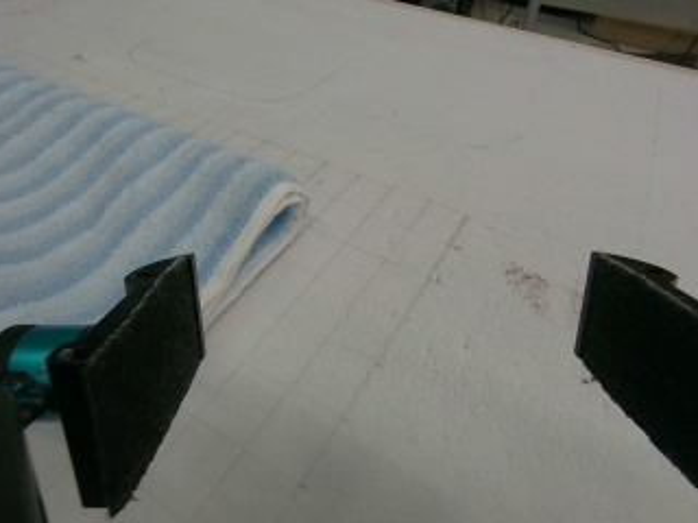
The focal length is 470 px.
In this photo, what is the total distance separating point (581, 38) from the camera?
2124 millimetres

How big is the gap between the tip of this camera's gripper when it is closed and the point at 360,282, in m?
0.078

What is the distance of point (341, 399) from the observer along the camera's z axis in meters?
0.153

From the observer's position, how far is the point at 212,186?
194mm

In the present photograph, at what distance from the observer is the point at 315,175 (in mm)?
240

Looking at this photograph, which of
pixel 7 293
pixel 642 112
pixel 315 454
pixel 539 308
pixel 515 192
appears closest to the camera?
pixel 315 454

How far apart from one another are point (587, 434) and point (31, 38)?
430 mm

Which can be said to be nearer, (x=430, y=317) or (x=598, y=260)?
(x=598, y=260)

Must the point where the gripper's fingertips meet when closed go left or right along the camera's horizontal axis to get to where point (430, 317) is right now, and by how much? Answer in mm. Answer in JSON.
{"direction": "right", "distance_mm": 24}

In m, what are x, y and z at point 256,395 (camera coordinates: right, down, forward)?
(-0.030, 0.043, 0.152)

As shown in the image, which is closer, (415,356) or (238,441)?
(238,441)

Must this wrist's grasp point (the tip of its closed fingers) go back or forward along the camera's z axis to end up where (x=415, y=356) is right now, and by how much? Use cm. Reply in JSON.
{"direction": "forward", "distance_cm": 5.5}

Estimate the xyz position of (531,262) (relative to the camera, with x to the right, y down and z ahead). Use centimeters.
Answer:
(7.8, 0.0, 20.4)

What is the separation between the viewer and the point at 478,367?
0.165 metres

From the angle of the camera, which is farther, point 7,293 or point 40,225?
point 40,225

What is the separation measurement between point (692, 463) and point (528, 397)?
88mm

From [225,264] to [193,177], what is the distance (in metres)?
0.049

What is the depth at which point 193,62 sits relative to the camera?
330mm

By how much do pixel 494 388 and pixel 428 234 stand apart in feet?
0.255

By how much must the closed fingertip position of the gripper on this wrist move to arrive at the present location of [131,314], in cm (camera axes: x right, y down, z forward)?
(-4.0, 0.0, -3.9)

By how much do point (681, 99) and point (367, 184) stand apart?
0.824 feet

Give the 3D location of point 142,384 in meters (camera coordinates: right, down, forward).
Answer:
(-0.033, 0.020, 0.074)

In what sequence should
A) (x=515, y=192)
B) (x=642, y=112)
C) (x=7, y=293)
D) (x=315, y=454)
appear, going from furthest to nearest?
1. (x=642, y=112)
2. (x=515, y=192)
3. (x=7, y=293)
4. (x=315, y=454)

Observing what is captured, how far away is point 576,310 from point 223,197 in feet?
0.483

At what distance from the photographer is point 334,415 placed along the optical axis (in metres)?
0.150

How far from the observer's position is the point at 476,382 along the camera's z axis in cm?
16.1

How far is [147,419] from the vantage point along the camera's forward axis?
7.5cm
